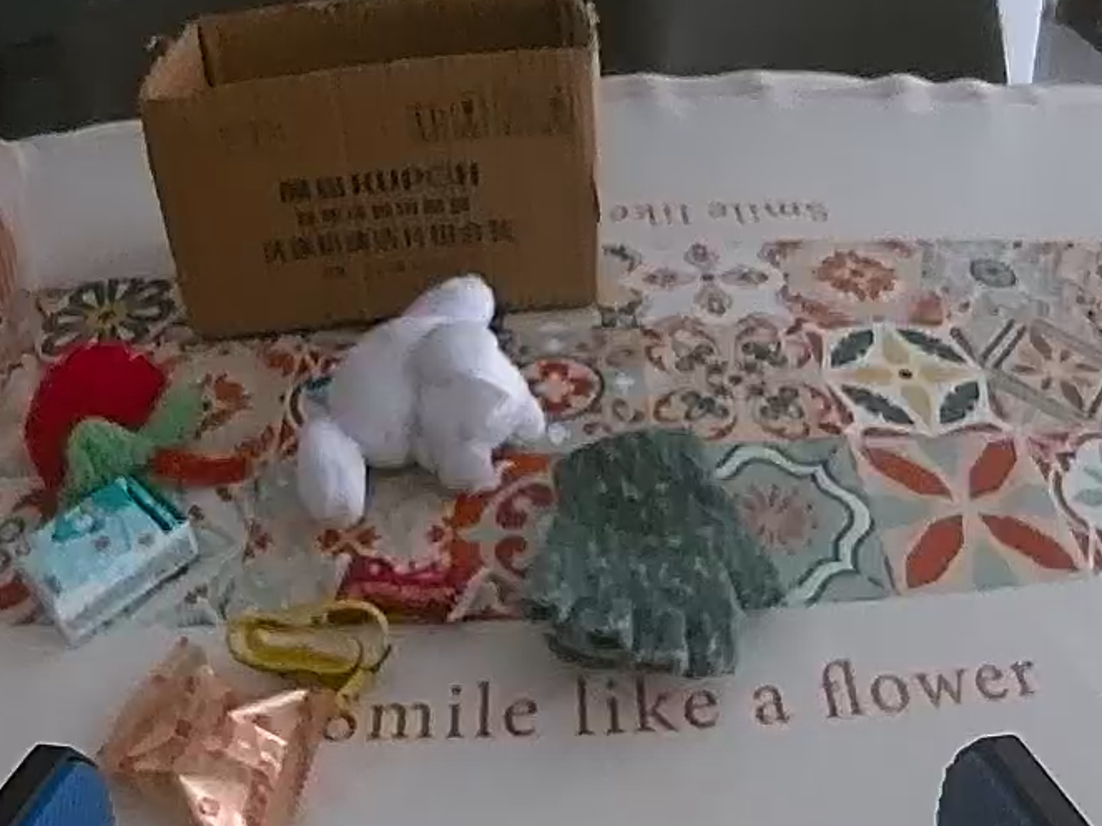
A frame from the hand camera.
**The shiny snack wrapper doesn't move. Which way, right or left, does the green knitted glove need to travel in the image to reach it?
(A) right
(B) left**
B

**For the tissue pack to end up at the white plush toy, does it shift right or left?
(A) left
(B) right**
B

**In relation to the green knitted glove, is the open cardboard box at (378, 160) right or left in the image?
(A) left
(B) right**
A

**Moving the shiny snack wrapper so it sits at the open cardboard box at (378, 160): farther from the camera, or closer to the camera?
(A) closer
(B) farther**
B

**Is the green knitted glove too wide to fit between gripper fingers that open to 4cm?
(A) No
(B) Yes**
B

